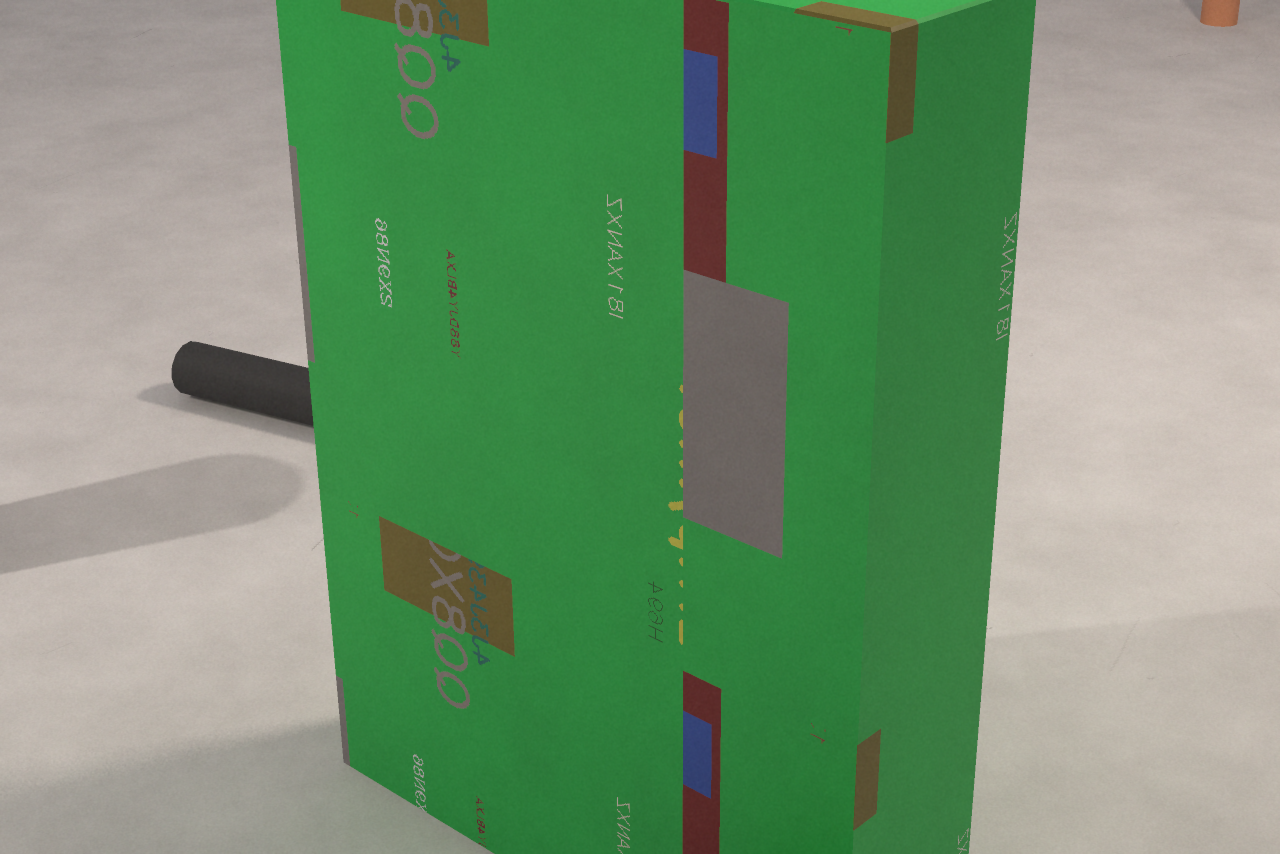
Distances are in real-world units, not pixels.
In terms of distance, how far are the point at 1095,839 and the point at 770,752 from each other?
160mm

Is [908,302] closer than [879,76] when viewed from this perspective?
No

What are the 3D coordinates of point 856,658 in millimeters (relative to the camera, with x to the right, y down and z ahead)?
(52, 55, 469)

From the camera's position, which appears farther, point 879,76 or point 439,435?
point 439,435

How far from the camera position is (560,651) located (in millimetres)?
548

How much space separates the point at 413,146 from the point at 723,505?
0.422 feet

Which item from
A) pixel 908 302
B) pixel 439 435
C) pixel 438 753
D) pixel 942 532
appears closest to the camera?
pixel 908 302

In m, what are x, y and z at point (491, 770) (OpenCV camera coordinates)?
(-0.045, 0.103, 0.591)

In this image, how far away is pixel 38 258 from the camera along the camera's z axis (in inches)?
42.47

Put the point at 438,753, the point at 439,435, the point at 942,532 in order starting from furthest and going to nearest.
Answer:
the point at 438,753 > the point at 439,435 > the point at 942,532

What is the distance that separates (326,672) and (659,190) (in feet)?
0.984

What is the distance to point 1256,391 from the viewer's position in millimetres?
908

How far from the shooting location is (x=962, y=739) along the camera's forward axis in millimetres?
520

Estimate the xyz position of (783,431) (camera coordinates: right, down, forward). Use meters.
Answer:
(0.034, 0.001, 0.461)

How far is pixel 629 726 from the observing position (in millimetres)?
538

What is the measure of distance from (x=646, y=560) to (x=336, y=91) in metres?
0.153

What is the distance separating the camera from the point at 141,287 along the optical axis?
103.8 cm

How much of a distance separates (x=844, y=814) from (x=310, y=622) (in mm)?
297

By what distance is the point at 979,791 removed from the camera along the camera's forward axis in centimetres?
63.2

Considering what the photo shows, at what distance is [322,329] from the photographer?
22.66 inches

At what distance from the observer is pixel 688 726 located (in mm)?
520

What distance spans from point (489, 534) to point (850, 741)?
127 mm
